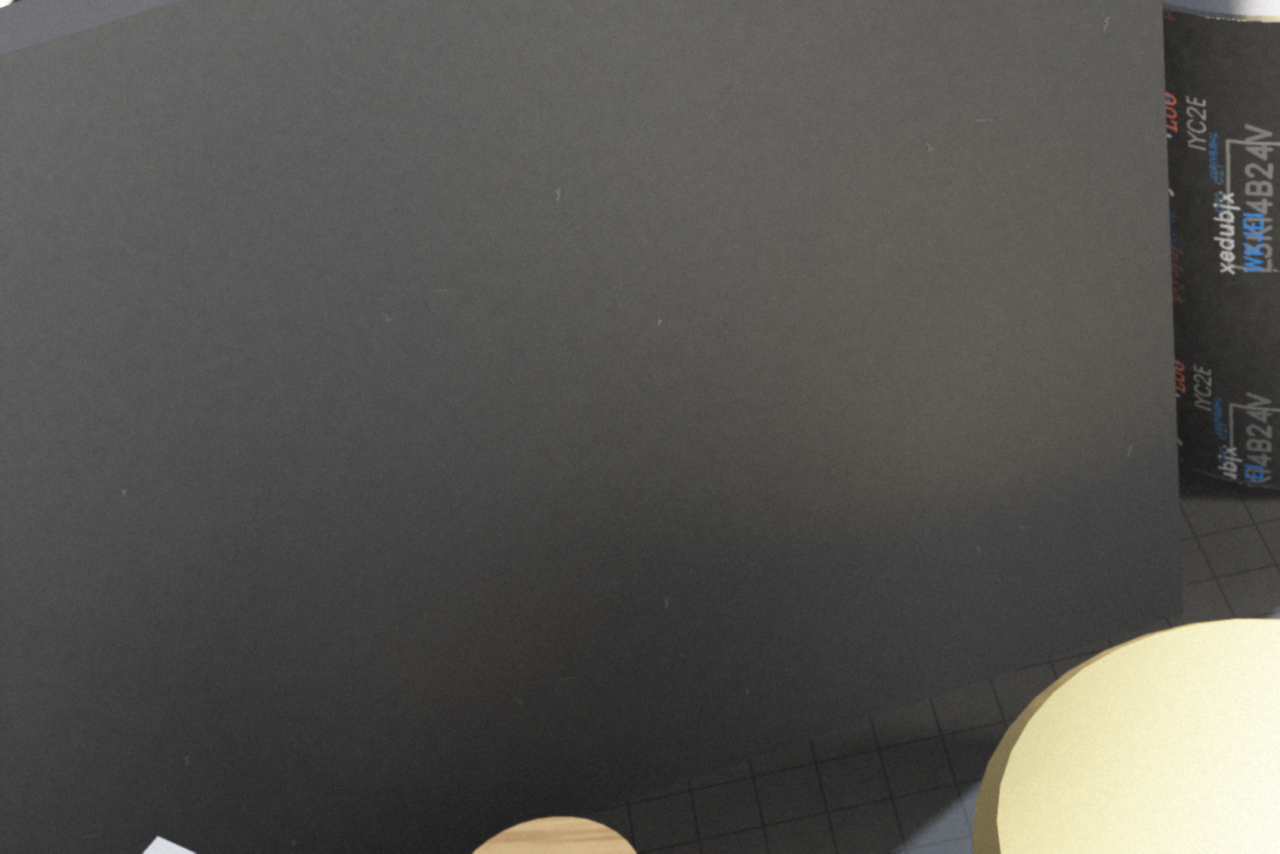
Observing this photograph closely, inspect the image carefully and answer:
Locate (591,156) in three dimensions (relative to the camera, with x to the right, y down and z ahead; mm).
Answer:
(-7, -38, 284)

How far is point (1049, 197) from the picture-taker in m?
0.308

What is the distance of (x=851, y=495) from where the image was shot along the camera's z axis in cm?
33.4

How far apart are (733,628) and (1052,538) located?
5.8 centimetres

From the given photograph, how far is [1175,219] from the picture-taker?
0.358m

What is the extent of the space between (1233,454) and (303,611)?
0.179m

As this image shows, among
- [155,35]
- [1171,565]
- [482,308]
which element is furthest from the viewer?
[1171,565]

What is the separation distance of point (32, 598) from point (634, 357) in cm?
9.7

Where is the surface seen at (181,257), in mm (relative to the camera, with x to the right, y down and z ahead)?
(-62, -23, 277)

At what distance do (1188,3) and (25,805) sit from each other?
228 mm

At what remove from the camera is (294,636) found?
0.322 metres

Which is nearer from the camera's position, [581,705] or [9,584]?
[9,584]

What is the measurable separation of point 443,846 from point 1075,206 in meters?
0.156

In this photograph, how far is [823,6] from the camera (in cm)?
27.9

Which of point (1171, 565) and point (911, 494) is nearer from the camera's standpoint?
point (911, 494)

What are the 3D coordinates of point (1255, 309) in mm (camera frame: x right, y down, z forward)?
(109, -21, 361)

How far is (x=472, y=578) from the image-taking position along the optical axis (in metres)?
0.324

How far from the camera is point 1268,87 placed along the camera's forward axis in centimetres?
33.1

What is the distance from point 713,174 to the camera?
0.290 metres

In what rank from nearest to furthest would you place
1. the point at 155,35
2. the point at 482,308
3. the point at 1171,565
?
the point at 155,35, the point at 482,308, the point at 1171,565

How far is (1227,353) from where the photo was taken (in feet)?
1.214

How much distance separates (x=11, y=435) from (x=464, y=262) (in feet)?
0.224
